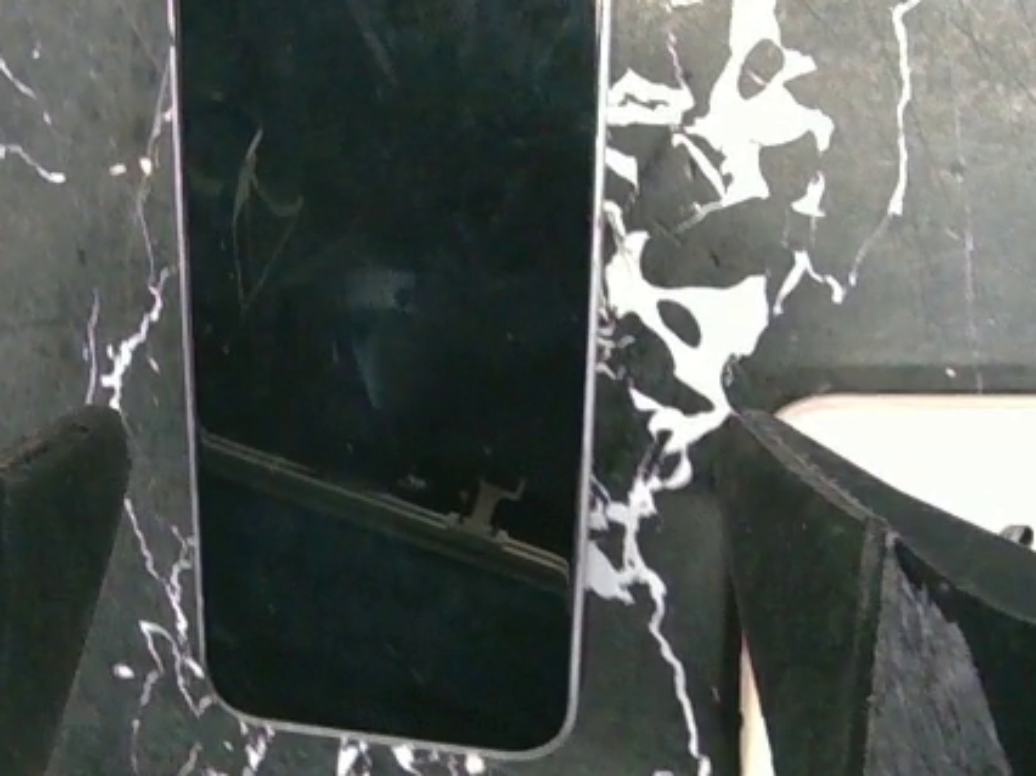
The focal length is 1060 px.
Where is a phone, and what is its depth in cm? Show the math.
Pixel: (387, 79)
Edge pixels: (186, 329), (594, 329)
Apparent size = 594 - 186 = 408 px
True size ≈ 7.2 cm
Distance from the camera = focal length * true size / apparent size = 1060 * 7.2 / 408 = 18.7 cm
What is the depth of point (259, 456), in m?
0.19
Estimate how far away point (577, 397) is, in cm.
17.8
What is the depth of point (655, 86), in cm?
17.0
